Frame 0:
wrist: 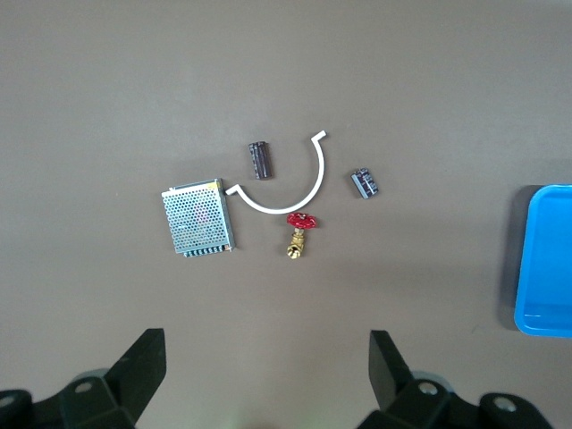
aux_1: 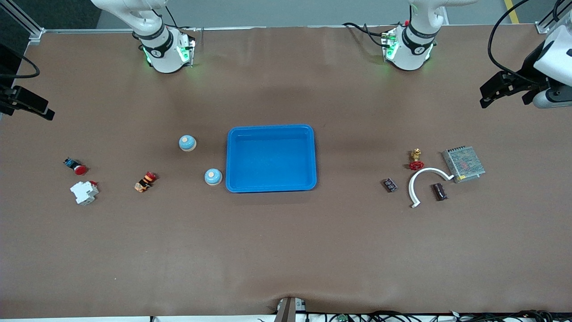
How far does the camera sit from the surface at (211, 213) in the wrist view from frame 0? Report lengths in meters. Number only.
0.595
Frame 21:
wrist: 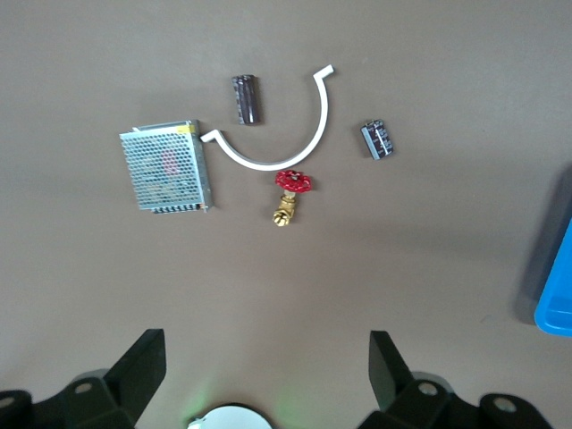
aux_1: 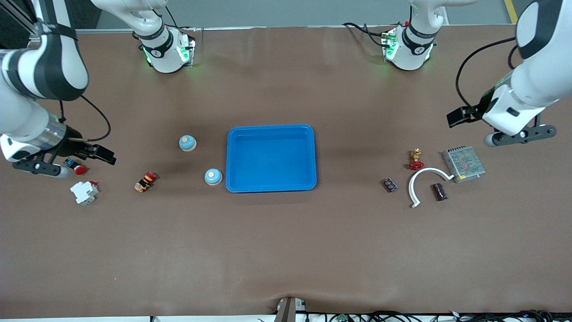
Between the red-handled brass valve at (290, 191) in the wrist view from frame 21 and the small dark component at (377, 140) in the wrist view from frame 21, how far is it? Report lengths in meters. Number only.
0.135
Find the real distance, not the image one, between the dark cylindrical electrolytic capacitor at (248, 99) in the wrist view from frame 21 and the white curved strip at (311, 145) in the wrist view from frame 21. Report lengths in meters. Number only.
0.103
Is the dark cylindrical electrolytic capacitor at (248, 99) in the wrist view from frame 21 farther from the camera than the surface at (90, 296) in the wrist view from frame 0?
No.
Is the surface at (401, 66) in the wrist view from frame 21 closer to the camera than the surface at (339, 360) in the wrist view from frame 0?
Yes.
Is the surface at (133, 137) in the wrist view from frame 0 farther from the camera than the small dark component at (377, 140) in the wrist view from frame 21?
Yes.
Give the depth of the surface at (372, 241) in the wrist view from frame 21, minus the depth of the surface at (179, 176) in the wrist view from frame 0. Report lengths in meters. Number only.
-0.098
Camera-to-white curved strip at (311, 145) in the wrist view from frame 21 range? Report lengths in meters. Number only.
0.469
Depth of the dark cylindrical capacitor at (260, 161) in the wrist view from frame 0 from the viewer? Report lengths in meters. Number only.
0.589
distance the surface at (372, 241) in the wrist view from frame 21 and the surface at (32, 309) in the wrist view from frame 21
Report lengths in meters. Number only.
0.614
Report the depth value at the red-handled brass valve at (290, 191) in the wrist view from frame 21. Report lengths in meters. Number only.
0.484
